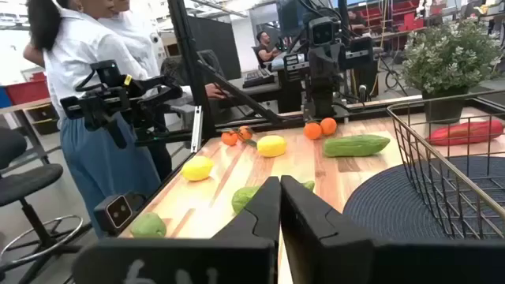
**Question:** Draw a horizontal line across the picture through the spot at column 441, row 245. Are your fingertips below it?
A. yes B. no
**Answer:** B

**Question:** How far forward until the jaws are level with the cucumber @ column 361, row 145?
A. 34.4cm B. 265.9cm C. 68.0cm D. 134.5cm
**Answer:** A

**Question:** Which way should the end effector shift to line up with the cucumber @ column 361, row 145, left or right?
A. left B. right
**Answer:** B

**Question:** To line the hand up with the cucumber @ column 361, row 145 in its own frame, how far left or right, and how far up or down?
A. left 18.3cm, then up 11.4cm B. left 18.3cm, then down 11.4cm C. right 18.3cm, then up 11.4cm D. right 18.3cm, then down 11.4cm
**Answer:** D

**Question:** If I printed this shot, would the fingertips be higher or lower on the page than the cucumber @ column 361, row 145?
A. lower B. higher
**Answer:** A

